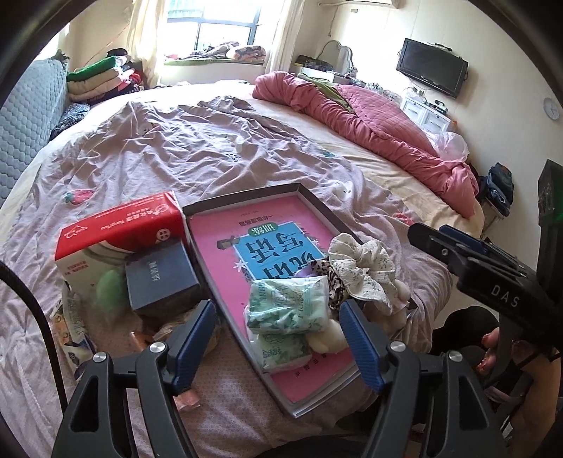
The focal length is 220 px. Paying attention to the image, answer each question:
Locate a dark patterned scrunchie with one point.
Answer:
(333, 282)

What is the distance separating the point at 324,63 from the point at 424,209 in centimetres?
327.7

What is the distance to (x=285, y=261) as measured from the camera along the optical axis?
0.989 ft

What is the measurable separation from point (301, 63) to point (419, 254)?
3345 millimetres

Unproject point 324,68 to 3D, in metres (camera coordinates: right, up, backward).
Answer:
(0.669, 2.626, -2.350)

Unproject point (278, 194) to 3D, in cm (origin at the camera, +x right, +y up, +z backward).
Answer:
(-0.2, 9.5, -38.7)

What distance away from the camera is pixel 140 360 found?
0.208 ft

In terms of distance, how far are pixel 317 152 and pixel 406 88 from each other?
2.173 metres

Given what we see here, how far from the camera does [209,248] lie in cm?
28.7

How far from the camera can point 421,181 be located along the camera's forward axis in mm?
662

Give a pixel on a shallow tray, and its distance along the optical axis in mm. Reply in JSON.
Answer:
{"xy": [243, 197], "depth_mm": 349}

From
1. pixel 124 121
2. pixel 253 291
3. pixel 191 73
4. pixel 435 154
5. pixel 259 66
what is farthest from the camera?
pixel 259 66

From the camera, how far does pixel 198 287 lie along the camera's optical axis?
0.639 feet

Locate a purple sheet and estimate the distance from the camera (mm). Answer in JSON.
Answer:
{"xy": [211, 152], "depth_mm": 477}

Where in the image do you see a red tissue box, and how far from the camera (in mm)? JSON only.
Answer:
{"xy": [119, 232], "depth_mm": 189}

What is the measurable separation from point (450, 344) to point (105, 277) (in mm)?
758

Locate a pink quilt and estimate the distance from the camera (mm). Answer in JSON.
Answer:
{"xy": [379, 119], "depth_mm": 740}

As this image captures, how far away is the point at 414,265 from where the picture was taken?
358 millimetres

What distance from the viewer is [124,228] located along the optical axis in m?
0.193

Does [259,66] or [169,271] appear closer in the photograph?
[169,271]

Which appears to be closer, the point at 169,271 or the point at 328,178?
the point at 169,271

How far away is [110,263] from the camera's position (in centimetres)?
19.0

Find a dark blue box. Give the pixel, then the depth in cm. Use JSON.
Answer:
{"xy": [161, 274], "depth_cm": 19.2}
